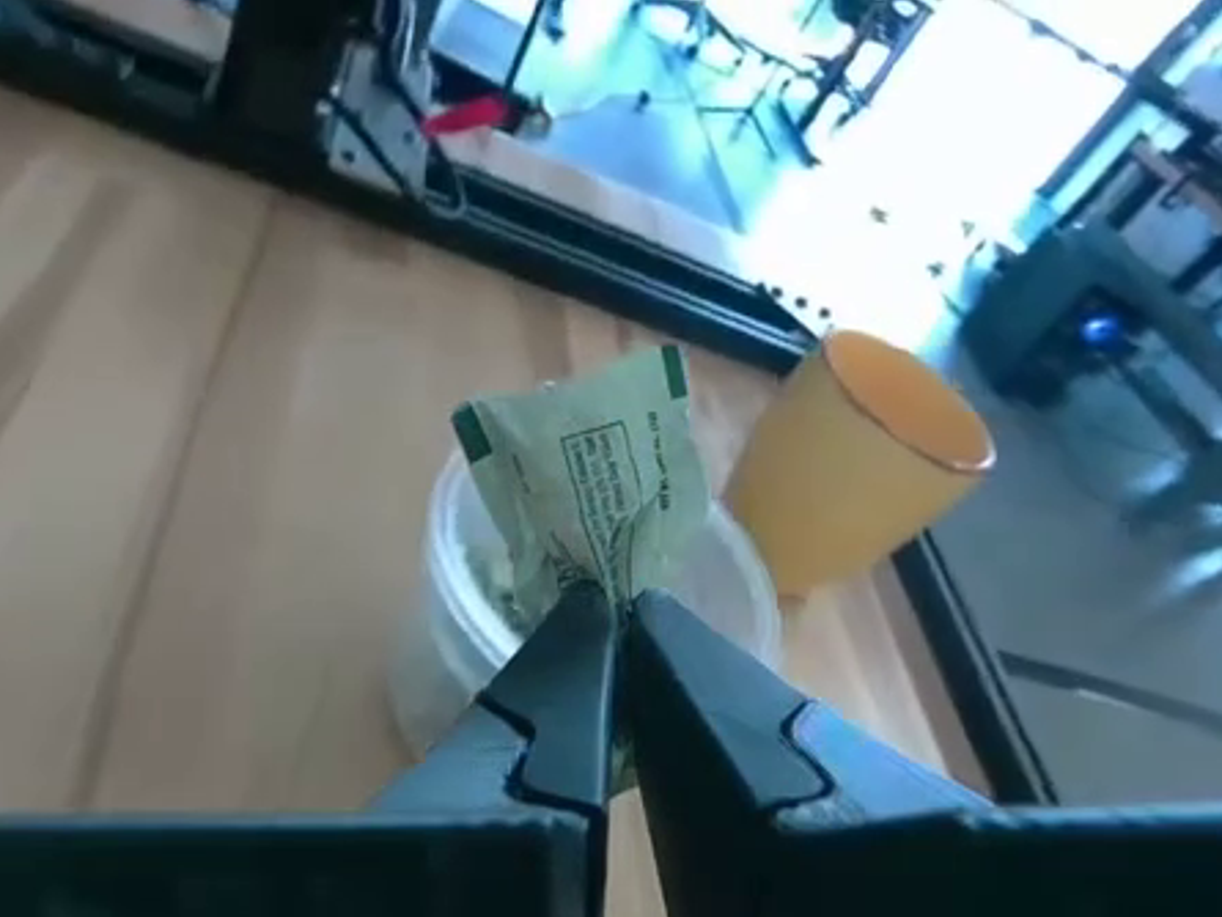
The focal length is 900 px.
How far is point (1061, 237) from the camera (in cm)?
306.0
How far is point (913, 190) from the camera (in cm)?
413.9
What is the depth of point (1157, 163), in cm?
317.8
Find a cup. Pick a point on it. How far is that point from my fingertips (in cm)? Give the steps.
Where the fingertips would meet: pixel (638, 636), depth: about 10.9 cm
Cup: pixel (866, 457), depth: about 34.6 cm
Ahead = object depth - fingertip depth = 34.6 - 10.9 = 23.7 cm
Right of the fingertips: about 11.1 cm
Down from the fingertips: about -2.9 cm
Straight-line distance = sqrt(ahead^2 + right^2 + down^2) = sqrt(23.7^2 + 11.1^2 + (-2.9)^2) = 26.3 cm
